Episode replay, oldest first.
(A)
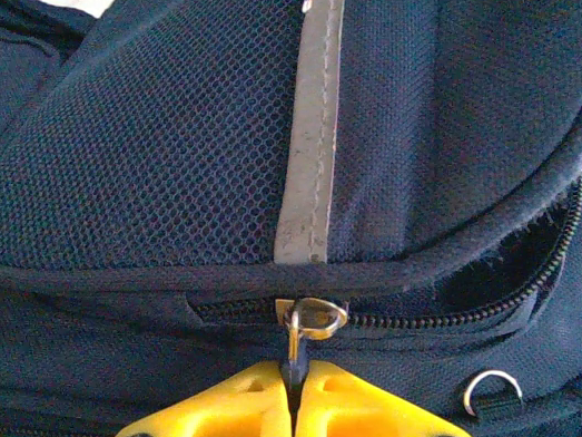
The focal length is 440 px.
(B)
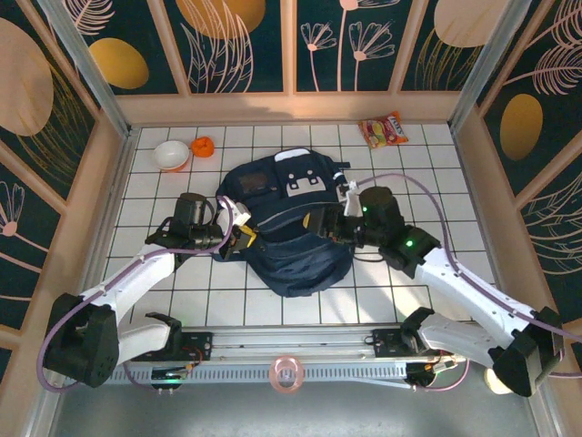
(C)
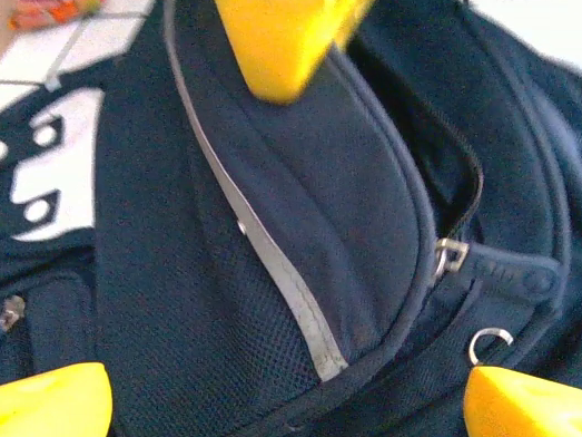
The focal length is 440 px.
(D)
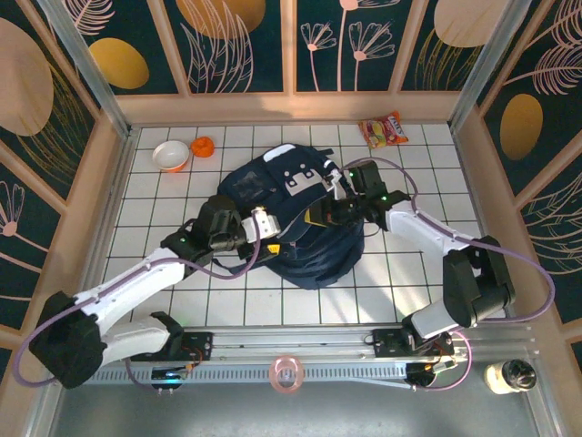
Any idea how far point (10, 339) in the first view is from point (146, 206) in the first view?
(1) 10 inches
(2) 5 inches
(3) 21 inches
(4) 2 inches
4
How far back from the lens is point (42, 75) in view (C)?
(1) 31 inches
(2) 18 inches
2
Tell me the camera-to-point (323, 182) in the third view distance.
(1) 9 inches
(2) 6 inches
2
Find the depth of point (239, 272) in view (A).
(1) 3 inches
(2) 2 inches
1
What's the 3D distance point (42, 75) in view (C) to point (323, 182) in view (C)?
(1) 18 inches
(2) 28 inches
1
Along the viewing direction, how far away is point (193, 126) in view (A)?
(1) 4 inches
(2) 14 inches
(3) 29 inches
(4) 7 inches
1
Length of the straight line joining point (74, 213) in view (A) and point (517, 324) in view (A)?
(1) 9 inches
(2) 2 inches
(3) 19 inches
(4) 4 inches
4
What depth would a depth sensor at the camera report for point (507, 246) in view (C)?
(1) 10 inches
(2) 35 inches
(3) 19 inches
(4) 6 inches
4
